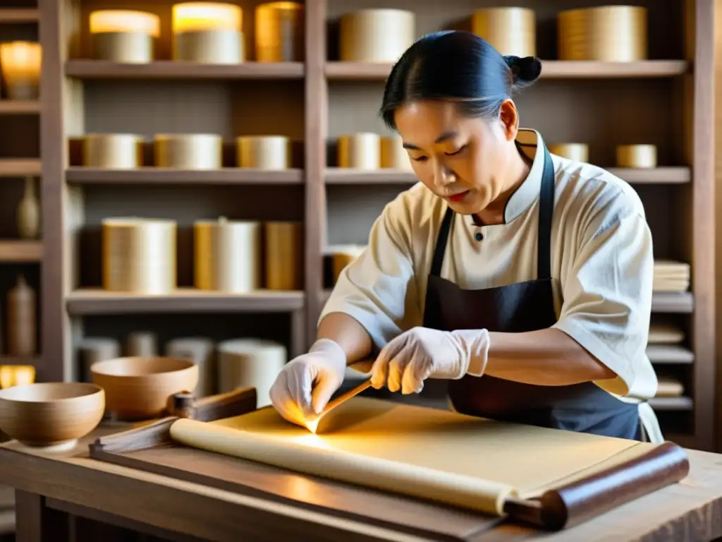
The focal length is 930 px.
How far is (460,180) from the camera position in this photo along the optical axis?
6.56 ft

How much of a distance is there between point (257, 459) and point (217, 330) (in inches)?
94.7

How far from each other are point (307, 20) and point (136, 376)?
1994mm

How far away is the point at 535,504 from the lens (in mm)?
1337

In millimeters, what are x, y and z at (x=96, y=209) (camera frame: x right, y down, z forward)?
(-1132, -265, 3979)

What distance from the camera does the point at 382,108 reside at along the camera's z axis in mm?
2037

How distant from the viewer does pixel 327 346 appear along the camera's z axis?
6.93 feet

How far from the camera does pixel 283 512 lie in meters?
1.39

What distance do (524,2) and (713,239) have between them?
124 centimetres

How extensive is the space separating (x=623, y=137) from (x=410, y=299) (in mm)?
1933

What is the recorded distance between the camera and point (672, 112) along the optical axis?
388cm

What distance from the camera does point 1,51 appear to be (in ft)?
12.1

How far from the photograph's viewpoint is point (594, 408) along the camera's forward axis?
2.13 meters

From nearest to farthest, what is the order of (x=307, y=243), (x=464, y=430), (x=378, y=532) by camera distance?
(x=378, y=532) → (x=464, y=430) → (x=307, y=243)

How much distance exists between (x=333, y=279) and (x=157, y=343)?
2.79ft

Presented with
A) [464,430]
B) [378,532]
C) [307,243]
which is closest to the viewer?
[378,532]

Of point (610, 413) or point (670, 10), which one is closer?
point (610, 413)

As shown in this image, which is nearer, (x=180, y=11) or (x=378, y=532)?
(x=378, y=532)

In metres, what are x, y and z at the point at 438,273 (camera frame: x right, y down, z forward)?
(0.19, 0.01, 2.29)

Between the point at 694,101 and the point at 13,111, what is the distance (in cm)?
263

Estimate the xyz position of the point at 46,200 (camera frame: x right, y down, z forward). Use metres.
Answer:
(-1.22, -0.27, 3.61)

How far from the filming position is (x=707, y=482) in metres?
1.57

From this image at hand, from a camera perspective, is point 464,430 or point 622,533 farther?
point 464,430
